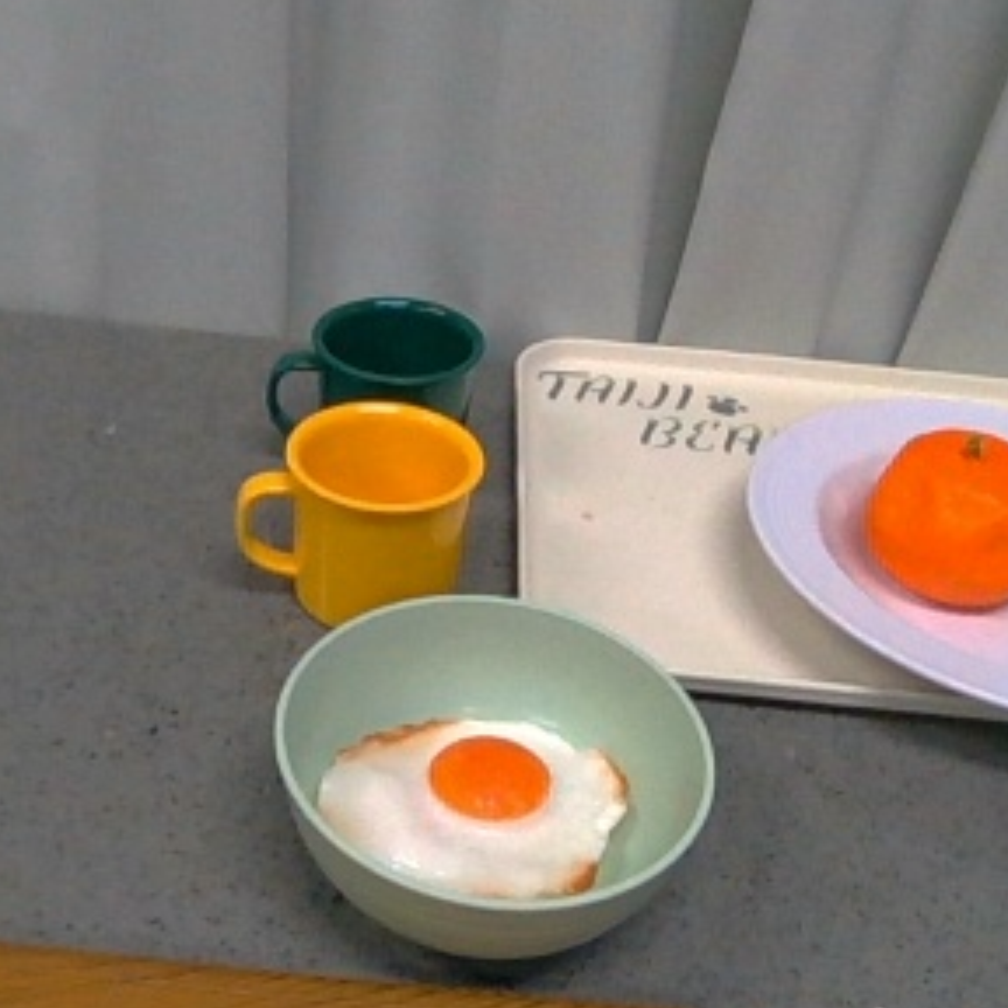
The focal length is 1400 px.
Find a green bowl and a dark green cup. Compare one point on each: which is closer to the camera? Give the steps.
Green bowl: pixel (435, 656), depth ≈ 48.2 cm
Dark green cup: pixel (372, 348), depth ≈ 64.5 cm
Comparison: 48.2 < 64.5
Answer: green bowl
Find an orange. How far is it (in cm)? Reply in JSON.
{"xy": [964, 516], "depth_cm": 55.0}
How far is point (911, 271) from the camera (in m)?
0.718
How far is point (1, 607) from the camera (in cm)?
55.9
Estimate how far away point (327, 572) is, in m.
0.543
